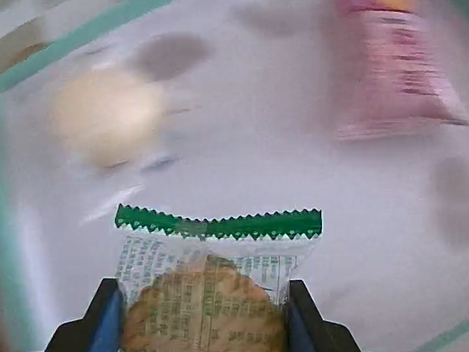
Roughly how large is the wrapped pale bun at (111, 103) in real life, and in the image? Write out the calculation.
True size: about 4.9 cm
Edge pixels: (79, 156), (132, 71)
Size in pixels = sqrt((132 - 79)^2 + (156 - 71)^2) = 100 px
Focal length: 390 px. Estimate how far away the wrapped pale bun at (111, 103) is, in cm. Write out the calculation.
Depth = focal length * true size / size in pixels = 390 * 4.9 / 100 = 19.1 cm
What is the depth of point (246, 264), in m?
0.118
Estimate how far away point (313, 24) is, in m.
0.212
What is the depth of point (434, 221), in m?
0.163
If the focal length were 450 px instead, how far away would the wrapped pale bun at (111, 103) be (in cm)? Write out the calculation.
Depth = focal length * true size / size in pixels = 450 * 4.9 / 100 = 22.1 cm
